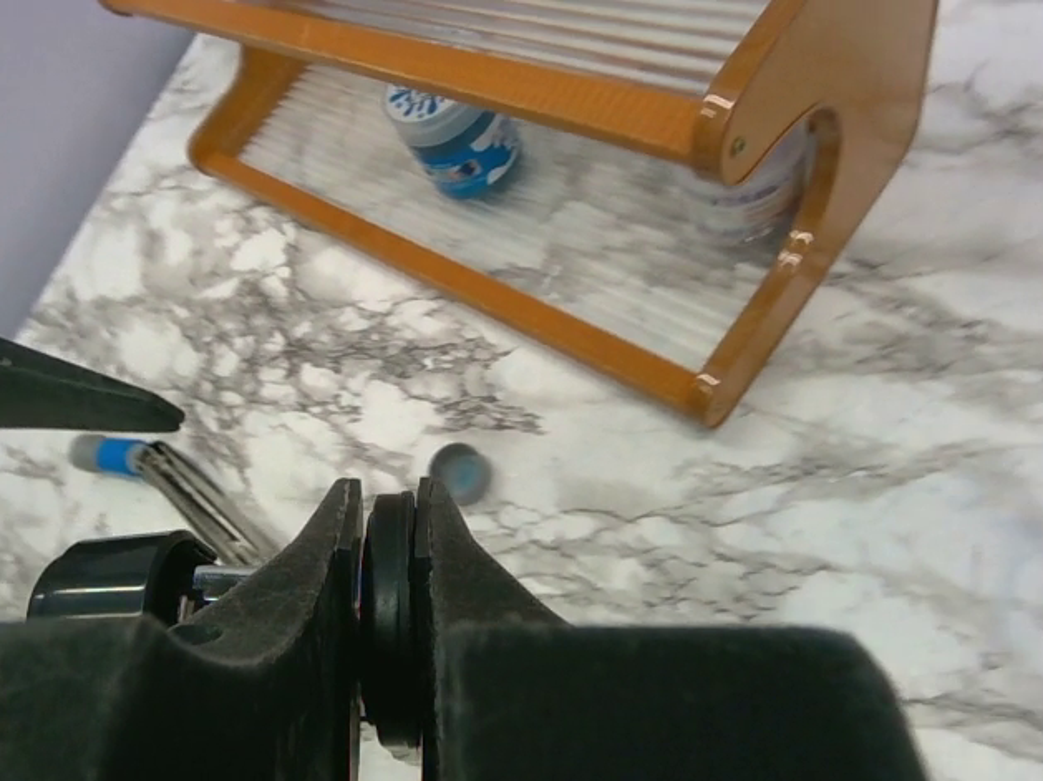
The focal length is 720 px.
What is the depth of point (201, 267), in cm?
59.7
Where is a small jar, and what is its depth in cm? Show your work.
Pixel: (460, 136)
Edge pixels: (399, 132), (513, 166)
Span in pixels = sqrt((513 - 399)**2 + (166 - 132)**2) = 119 px
Actual span ~ 7.6 cm
Distance = focal length * actual span / span in pixels = 720 * 7.6 / 119 = 46.0 cm
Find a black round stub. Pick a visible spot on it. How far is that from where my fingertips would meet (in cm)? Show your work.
Where the fingertips would meet: at (396, 494), depth ~ 14.9 cm
Black round stub: at (460, 465), depth ~ 40.2 cm
Forward = object depth - fingertip depth = 40.2 - 14.9 = 25.3 cm
Right of the fingertips ~ 2.7 cm
Down from the fingertips ~ 1.6 cm
Distance = sqrt(forward**2 + right**2 + down**2) = sqrt(25.3**2 + 2.7**2 + 1.6**2) = 25.5 cm
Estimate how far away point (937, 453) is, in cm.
30.6
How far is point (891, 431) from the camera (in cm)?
31.7
